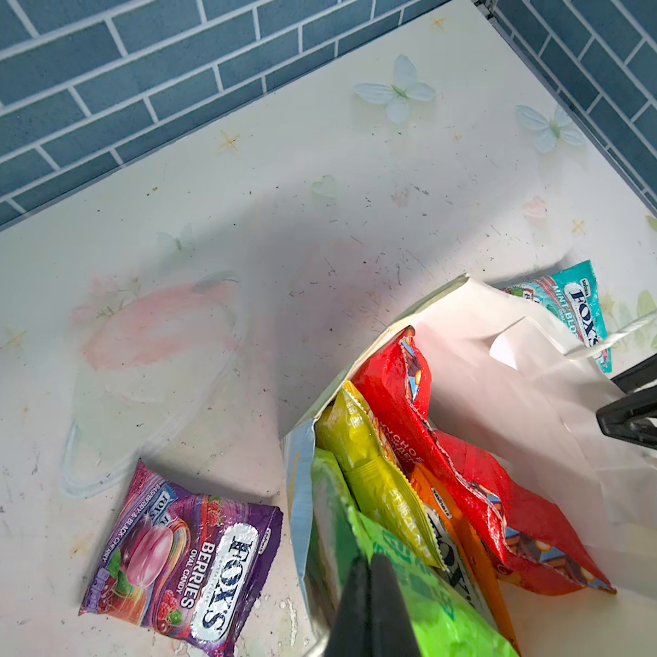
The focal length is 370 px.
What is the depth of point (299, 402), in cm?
42.7
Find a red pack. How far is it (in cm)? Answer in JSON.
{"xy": [522, 525], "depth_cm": 24.8}
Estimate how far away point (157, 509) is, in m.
0.357
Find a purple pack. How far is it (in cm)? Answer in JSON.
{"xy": [190, 551], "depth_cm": 35.0}
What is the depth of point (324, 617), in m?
0.134
